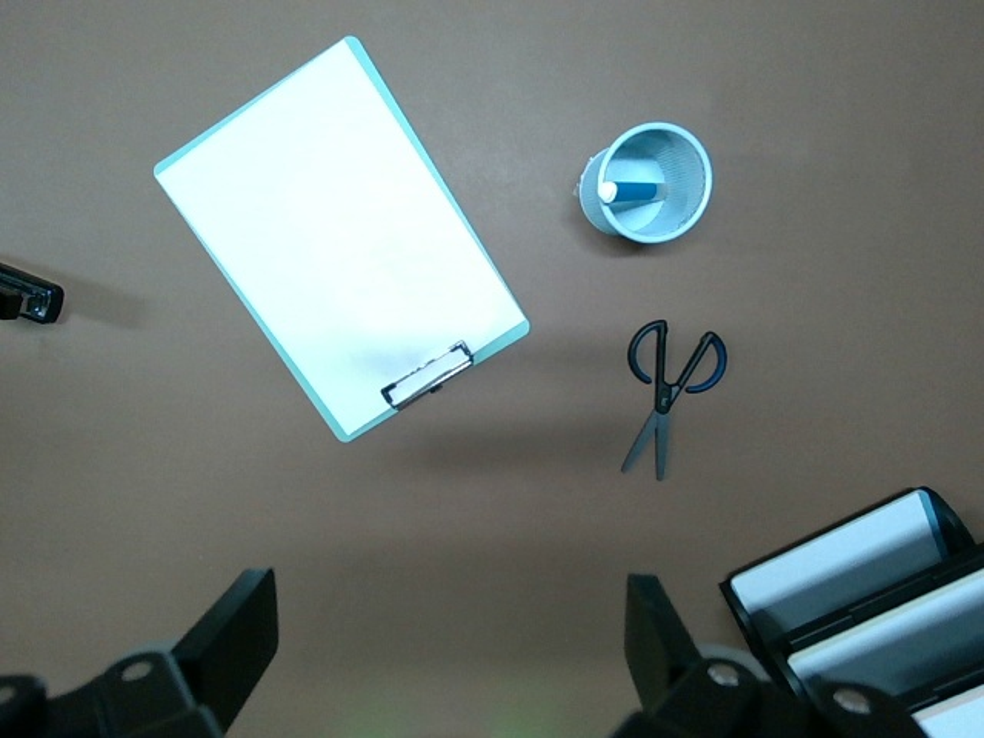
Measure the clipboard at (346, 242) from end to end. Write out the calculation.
Actual span ≈ 30.8 cm
Edge pixels: (252, 101), (441, 385)
Span in pixels = sqrt((441 - 252)^2 + (385 - 101)^2) = 341 px
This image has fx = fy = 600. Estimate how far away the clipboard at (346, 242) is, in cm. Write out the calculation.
Distance from the camera = focal length * actual span / span in pixels = 600 * 30.8 / 341 = 54.2 cm
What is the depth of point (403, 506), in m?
0.613
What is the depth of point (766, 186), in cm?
55.7
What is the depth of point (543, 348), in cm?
58.3
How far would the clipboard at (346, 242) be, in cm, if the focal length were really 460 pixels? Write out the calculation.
Distance from the camera = focal length * actual span / span in pixels = 460 * 30.8 / 341 = 41.5 cm
